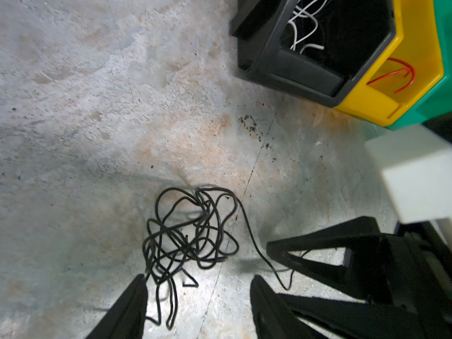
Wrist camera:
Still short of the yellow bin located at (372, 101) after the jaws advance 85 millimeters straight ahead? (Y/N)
Y.
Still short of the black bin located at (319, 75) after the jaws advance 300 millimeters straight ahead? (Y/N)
N.
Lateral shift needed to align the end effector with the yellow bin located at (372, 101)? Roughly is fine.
Right by 20 centimeters.
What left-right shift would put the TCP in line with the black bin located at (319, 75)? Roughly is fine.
Right by 11 centimeters.
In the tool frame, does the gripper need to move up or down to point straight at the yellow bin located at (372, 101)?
Up.
